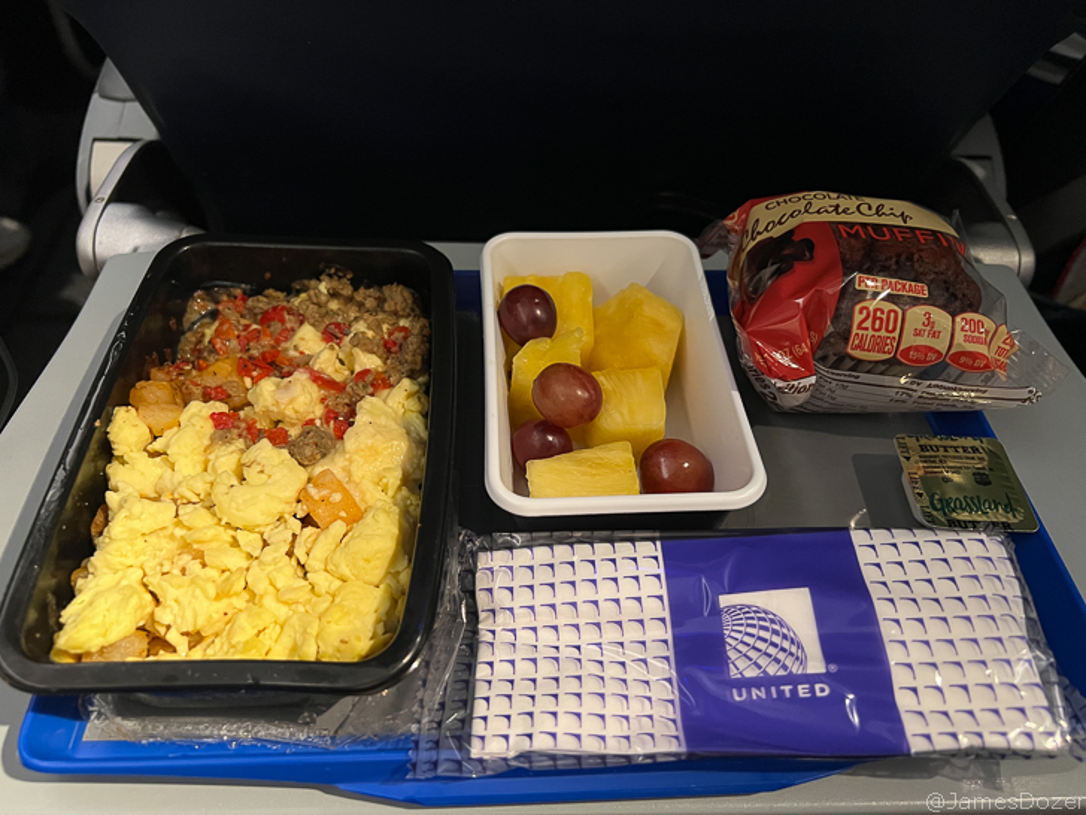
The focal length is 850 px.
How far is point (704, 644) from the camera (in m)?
0.23
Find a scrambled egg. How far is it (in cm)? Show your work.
Pixel: (252, 533)
Edge pixels: (61, 614), (422, 456)
Size in pixels = √((422 - 61)² + (614 - 456)²) = 394 px
Real size ≈ 11.2 cm
Depth = focal length × real size / size in pixels = 850 × 11.2 / 394 = 24.2 cm
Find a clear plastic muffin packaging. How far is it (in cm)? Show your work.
Pixel: (871, 309)
Edge pixels: (701, 244), (1059, 381)
Size in pixels = √((1059 - 701)² + (381 - 244)²) = 383 px
Real size ≈ 12.0 cm
Depth = focal length × real size / size in pixels = 850 × 12.0 / 383 = 26.6 cm
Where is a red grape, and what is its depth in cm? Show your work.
Pixel: (675, 467)
Edge pixels: (642, 463), (712, 473)
Size in pixels = √((712 - 642)² + (473 - 463)²) = 71 px
Real size ≈ 2.1 cm
Depth = focal length × real size / size in pixels = 850 × 2.1 / 71 = 25.1 cm
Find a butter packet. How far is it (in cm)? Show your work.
Pixel: (964, 484)
Edge pixels: (898, 451), (1037, 523)
Size in pixels = √((1037 - 898)² + (523 - 451)²) = 157 px
Real size ≈ 4.8 cm
Depth = focal length × real size / size in pixels = 850 × 4.8 / 157 = 26.0 cm
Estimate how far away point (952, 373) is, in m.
0.27
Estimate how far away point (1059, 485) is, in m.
0.28
